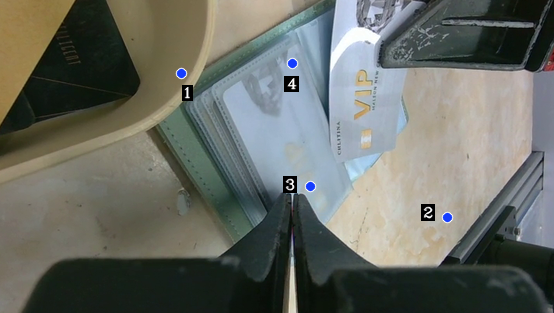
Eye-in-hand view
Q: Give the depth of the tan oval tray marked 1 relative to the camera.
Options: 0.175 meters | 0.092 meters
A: 0.092 meters
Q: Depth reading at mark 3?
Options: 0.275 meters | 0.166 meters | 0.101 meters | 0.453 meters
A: 0.166 meters
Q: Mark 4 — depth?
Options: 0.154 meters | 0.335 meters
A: 0.154 meters
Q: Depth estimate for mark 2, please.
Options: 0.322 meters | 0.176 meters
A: 0.322 meters
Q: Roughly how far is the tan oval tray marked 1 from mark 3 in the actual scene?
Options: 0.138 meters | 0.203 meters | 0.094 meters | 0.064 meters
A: 0.094 meters
